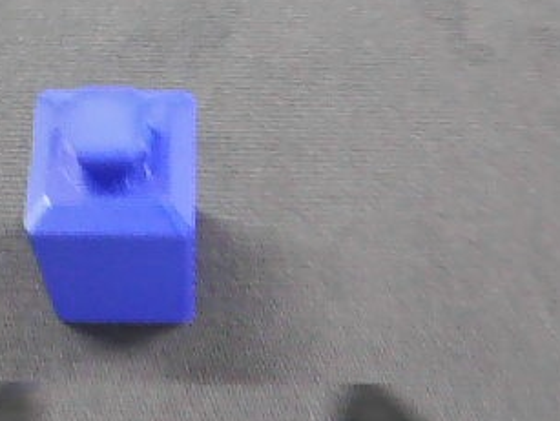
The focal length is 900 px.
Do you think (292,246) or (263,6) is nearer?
(292,246)

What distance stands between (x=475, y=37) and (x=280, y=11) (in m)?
0.077

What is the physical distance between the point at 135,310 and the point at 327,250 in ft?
0.241

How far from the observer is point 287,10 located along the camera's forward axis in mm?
366

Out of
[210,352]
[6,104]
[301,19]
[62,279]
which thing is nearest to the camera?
[62,279]

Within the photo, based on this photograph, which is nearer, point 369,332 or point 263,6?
point 369,332

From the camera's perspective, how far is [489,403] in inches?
11.71

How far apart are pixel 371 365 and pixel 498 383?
0.041 meters

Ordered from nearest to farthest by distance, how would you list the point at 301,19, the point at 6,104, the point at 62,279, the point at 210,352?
the point at 62,279
the point at 210,352
the point at 6,104
the point at 301,19

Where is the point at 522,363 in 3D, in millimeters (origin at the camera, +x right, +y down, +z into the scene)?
(78, 50, 305)

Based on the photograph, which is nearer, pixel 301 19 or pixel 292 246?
pixel 292 246

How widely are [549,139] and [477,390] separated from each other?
0.104 m

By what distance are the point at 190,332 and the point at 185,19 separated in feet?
0.435

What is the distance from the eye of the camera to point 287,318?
0.304 meters

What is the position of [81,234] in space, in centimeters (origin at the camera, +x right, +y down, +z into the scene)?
(-5.2, 0.6, 23.6)

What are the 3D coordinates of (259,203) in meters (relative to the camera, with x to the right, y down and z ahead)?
(-0.007, -0.003, 0.324)

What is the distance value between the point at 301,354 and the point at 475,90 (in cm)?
12.8

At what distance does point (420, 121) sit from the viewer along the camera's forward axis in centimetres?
34.6

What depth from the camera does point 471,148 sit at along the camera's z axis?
343 mm

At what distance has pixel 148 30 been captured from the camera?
356mm

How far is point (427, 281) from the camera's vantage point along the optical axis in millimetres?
316

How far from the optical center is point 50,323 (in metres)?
0.295

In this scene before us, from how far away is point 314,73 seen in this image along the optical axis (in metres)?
0.353
